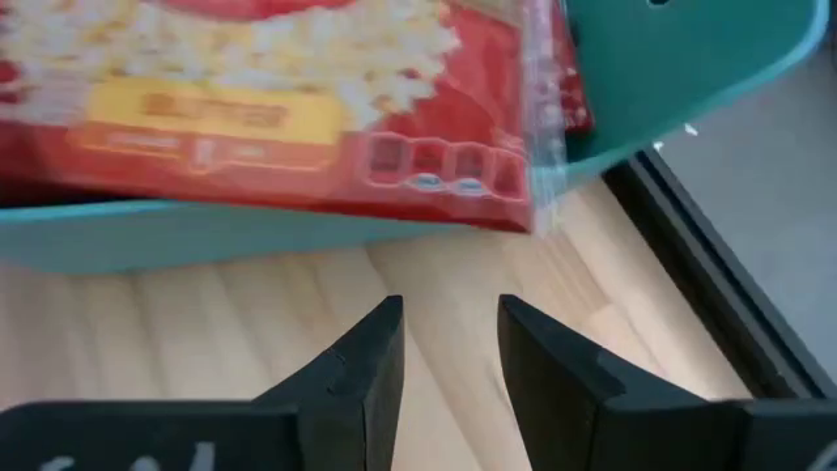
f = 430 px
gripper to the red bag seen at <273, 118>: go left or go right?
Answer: left
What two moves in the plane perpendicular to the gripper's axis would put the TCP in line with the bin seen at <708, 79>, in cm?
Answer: 7.4 to the right; 5.6 up
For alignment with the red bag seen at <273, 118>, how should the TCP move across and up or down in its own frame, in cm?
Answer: 4.8 to the left; 4.6 up
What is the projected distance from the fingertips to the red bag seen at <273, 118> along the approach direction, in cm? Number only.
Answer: 1.9
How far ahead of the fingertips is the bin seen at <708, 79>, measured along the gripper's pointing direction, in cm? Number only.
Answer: 3.5
